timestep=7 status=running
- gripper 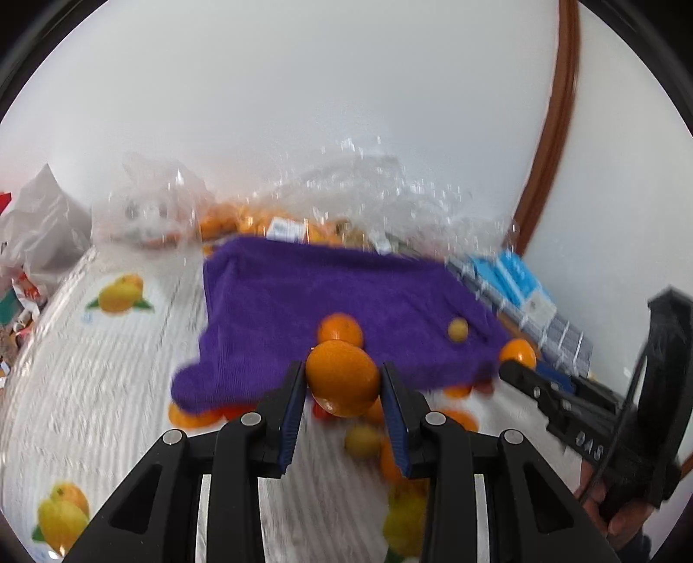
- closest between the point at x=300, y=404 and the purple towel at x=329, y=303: point at x=300, y=404
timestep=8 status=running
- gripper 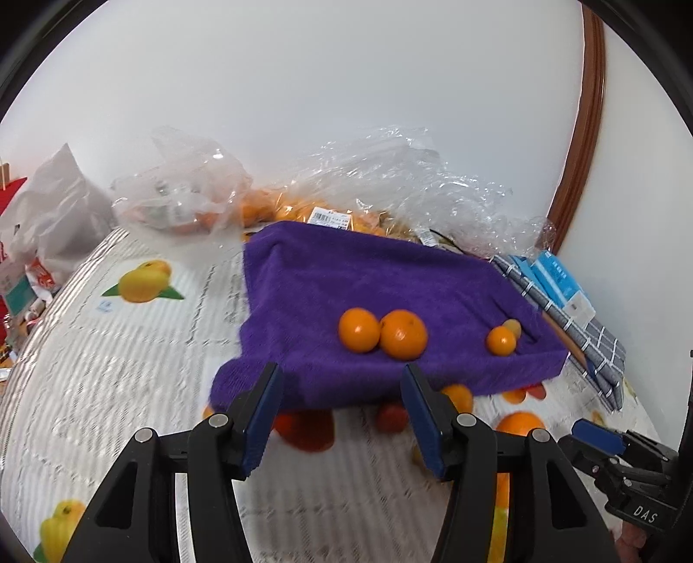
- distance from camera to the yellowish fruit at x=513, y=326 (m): 0.259
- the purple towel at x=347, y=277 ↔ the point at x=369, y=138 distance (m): 0.283
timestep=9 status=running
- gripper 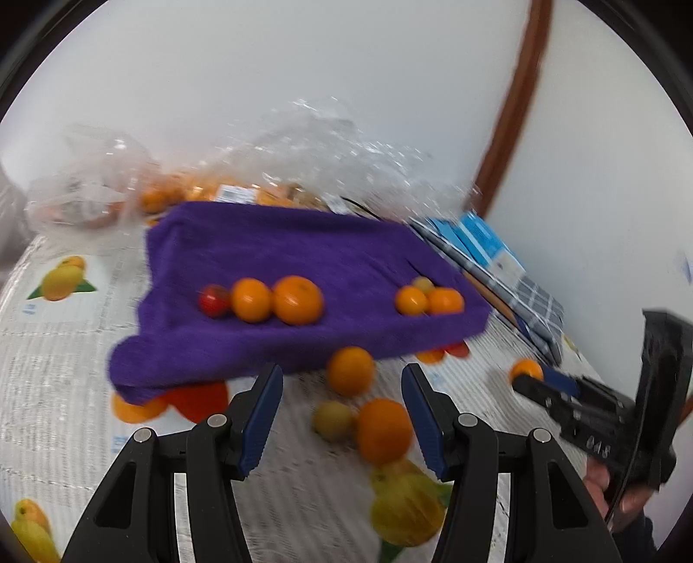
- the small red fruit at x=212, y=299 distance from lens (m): 0.175
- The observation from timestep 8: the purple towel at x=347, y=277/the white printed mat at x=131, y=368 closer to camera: white printed mat
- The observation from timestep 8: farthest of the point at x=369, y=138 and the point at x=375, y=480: point at x=369, y=138
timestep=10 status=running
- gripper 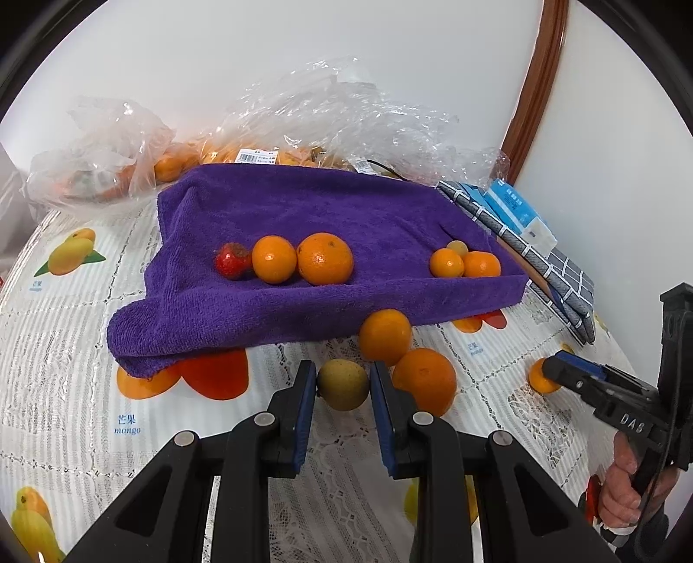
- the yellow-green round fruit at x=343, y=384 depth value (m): 0.108
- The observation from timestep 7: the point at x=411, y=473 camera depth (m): 0.066
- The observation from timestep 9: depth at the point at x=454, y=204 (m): 0.636
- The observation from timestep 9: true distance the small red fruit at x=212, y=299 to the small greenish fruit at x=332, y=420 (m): 0.116
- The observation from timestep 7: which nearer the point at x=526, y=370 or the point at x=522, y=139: point at x=526, y=370
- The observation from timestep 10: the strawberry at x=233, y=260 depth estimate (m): 0.159
